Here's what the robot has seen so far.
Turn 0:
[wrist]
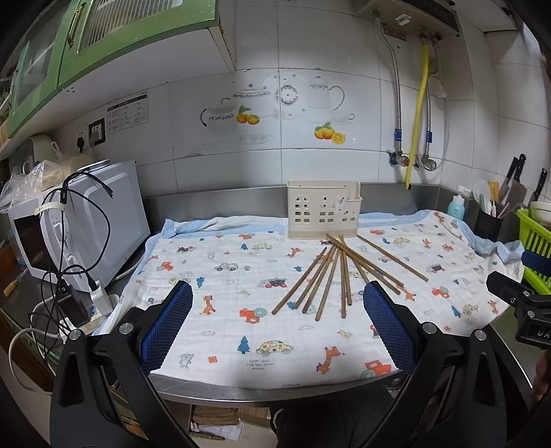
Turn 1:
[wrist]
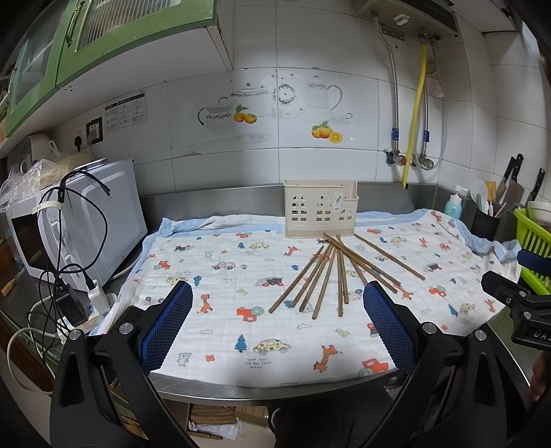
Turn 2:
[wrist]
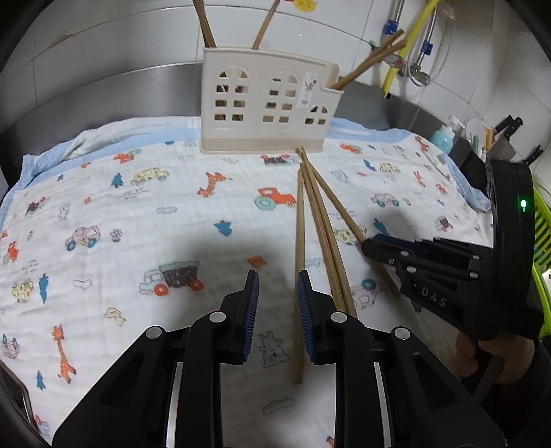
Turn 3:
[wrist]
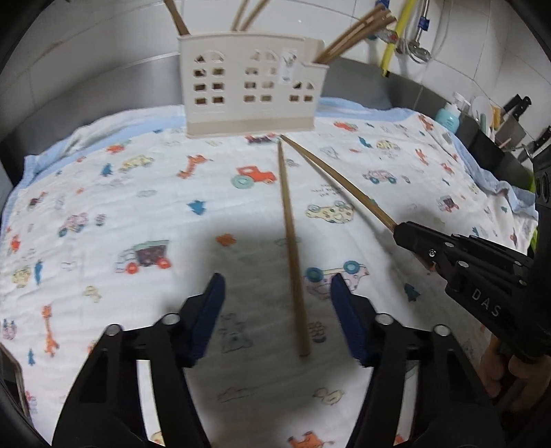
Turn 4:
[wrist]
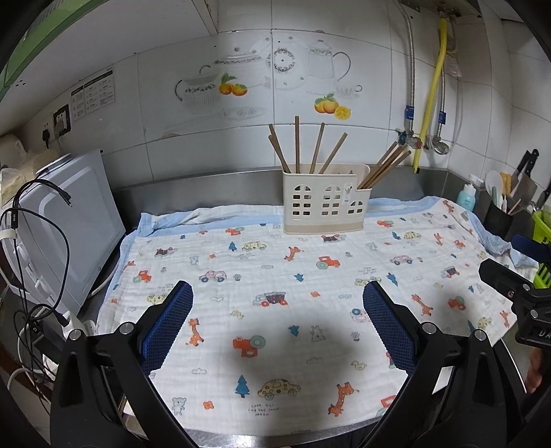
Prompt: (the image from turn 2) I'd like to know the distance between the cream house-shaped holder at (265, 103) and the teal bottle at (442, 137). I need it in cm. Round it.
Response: My estimate is 50 cm.

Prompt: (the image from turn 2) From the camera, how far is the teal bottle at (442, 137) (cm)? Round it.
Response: Depth: 41 cm.

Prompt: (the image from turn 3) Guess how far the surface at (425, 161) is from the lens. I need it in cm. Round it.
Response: Close to 31 cm.

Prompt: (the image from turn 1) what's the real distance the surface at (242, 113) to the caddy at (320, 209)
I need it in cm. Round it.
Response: Roughly 35 cm in a straight line.

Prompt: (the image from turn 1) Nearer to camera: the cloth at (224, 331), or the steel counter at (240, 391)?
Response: Going with the steel counter.

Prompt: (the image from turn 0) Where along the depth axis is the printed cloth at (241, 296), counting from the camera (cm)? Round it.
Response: It's 37 cm away.

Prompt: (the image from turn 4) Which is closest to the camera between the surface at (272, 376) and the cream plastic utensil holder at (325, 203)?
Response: The surface at (272, 376) is closer.

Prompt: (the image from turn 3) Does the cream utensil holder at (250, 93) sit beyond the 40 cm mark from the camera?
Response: no

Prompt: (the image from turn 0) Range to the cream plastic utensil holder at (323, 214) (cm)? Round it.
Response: Close to 53 cm.

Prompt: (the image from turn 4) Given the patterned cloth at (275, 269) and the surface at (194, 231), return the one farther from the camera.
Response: the surface at (194, 231)

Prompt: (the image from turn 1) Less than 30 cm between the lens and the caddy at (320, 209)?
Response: no

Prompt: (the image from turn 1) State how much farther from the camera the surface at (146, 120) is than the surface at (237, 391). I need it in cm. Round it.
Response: 31 cm.

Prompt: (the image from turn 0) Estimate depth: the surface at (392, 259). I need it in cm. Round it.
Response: The camera is 45 cm from the surface at (392, 259).

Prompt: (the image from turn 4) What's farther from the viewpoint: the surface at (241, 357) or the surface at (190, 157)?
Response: the surface at (190, 157)

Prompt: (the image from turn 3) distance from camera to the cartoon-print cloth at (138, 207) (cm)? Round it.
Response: About 18 cm.

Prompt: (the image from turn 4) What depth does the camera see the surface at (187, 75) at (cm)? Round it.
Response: Roughly 37 cm from the viewpoint.

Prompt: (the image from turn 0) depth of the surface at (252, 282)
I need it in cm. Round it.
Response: Around 41 cm.

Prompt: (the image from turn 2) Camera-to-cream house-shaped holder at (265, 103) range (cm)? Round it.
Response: Its depth is about 23 cm.

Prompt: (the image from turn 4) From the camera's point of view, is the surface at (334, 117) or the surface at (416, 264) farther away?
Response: The surface at (334, 117) is the more distant one.

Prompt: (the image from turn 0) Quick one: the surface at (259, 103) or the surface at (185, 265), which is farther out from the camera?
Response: The surface at (259, 103), it's more distant.

